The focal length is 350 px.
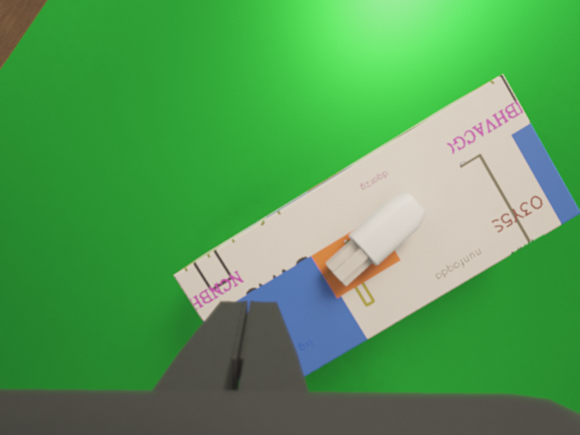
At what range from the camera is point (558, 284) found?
213mm

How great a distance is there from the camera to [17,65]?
20.5cm

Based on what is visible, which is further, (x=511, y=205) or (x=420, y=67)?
(x=420, y=67)

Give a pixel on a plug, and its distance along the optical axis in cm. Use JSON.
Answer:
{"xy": [377, 237], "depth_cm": 14.1}

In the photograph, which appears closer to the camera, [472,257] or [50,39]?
[472,257]

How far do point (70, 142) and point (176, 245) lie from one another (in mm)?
86

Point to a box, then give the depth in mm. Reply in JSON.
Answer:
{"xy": [461, 234], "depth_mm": 155}

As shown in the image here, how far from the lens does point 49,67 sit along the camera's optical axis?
0.674 ft

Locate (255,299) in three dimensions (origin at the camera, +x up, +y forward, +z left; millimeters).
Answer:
(-36, 157, 15)

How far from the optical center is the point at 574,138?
0.208m

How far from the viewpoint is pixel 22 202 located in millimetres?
210

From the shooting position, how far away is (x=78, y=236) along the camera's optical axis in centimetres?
21.2

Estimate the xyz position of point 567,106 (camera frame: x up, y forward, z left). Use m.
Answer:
(0.064, 0.207, -0.162)

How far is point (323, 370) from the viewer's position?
217 millimetres

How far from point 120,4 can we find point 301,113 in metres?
0.121

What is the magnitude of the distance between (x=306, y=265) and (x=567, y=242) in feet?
0.550

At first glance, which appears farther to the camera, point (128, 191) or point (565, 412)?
point (128, 191)

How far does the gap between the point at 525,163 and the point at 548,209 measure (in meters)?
0.023

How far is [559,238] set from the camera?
0.211m
